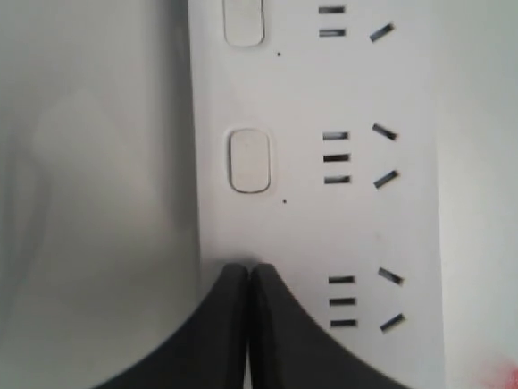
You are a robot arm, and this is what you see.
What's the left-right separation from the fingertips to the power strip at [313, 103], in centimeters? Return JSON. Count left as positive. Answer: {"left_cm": -1.9}
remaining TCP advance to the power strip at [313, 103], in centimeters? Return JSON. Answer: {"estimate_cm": 2.8}
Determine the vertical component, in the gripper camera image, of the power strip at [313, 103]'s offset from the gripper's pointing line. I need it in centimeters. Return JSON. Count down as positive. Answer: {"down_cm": -5.4}
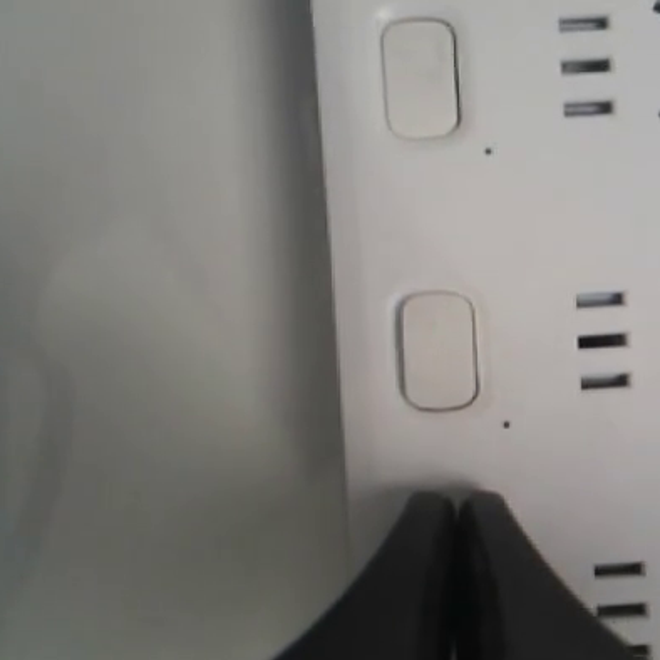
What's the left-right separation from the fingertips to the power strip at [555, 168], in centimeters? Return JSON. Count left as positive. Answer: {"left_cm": -1.6}
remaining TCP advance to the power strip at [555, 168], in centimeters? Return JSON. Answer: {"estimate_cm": 2.6}
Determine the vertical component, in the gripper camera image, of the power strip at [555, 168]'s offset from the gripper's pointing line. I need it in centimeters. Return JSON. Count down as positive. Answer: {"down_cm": -5.8}
